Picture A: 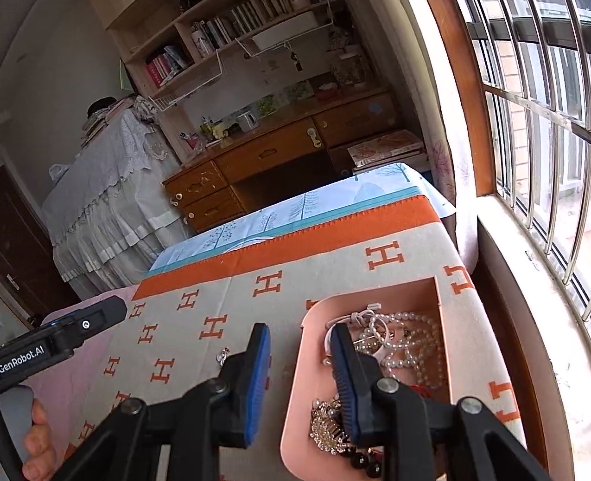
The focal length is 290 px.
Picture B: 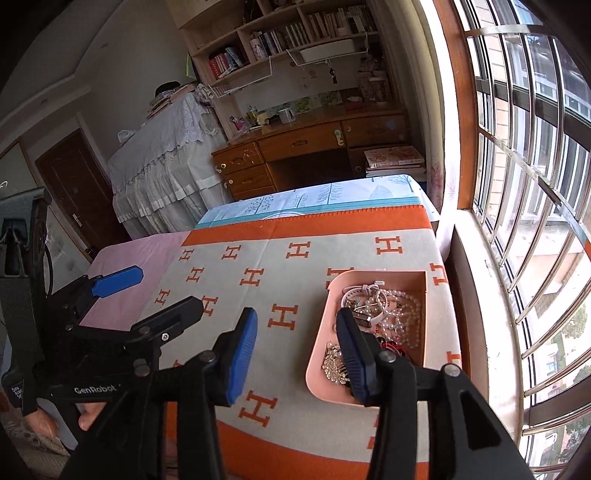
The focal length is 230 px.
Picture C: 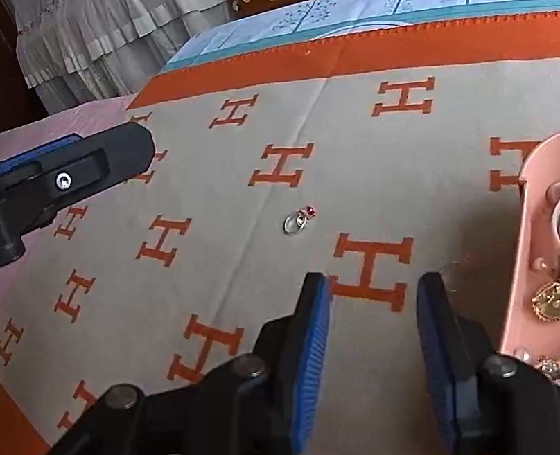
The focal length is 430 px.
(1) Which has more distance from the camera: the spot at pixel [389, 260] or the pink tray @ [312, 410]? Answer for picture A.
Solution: The spot at pixel [389, 260].
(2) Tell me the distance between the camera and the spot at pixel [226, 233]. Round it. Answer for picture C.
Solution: 29 cm.
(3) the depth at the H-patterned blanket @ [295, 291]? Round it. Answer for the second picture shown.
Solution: 38 cm.
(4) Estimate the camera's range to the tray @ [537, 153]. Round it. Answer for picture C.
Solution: 15 cm.
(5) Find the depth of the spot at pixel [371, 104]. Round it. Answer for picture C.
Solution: 31 cm.
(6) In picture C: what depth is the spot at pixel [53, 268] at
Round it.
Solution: 39 cm.
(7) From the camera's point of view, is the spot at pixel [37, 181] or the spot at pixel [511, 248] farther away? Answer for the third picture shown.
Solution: The spot at pixel [511, 248].
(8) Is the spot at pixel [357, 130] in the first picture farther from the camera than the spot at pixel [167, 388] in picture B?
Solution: Yes.
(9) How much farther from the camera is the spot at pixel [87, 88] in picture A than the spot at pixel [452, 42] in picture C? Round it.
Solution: 114 cm.
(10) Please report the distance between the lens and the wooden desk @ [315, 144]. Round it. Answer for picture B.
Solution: 111 cm.
